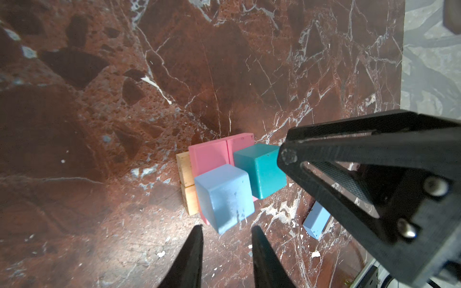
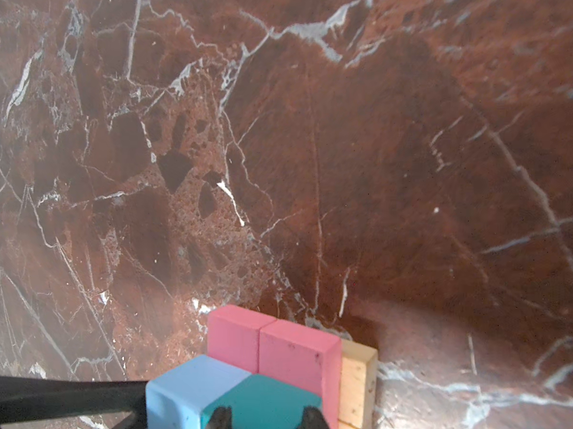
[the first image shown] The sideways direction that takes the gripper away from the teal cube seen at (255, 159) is left.
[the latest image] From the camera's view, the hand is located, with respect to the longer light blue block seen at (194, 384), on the right.
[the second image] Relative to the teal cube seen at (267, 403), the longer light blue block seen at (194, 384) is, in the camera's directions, 2.7 centimeters to the left, 0.1 centimeters up and 1.2 centimeters forward.
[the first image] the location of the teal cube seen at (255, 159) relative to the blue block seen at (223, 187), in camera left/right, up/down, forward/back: 2.2 centimeters to the right, 1.5 centimeters up and 1.2 centimeters forward
